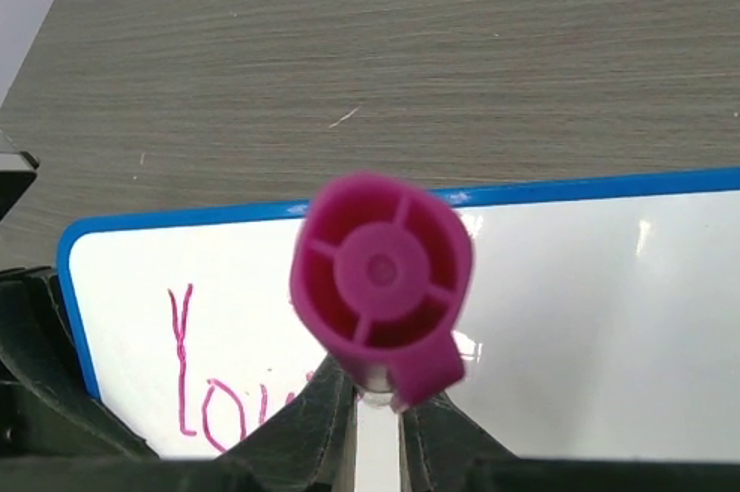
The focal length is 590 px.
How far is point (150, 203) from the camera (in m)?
0.45
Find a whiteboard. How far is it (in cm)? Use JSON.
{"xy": [668, 315], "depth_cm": 16.3}
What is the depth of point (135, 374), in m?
0.24
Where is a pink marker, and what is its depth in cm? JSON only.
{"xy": [382, 252], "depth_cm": 6.0}
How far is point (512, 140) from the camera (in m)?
0.34
